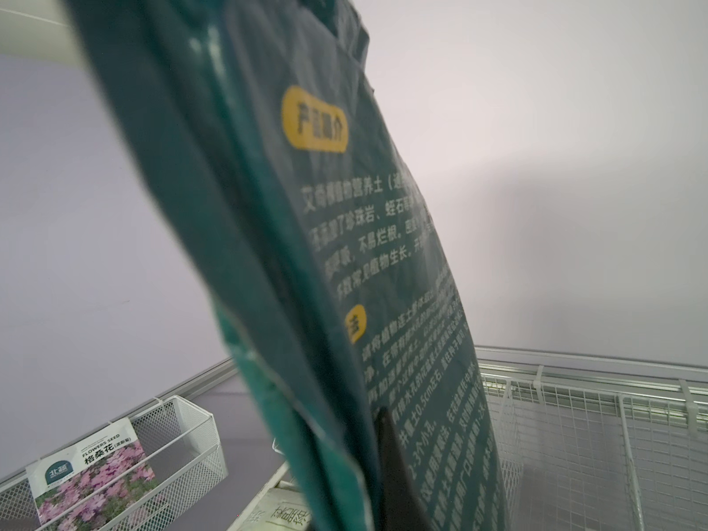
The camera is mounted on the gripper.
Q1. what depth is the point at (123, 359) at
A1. The camera is 21.1 inches from the point at (123, 359).

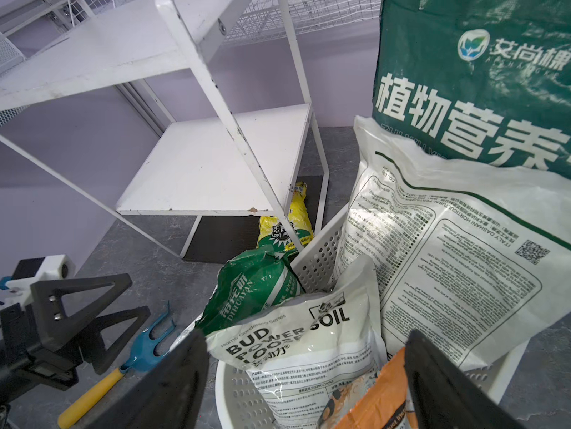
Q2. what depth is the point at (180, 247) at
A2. The camera is 21.3 inches from the point at (180, 247).

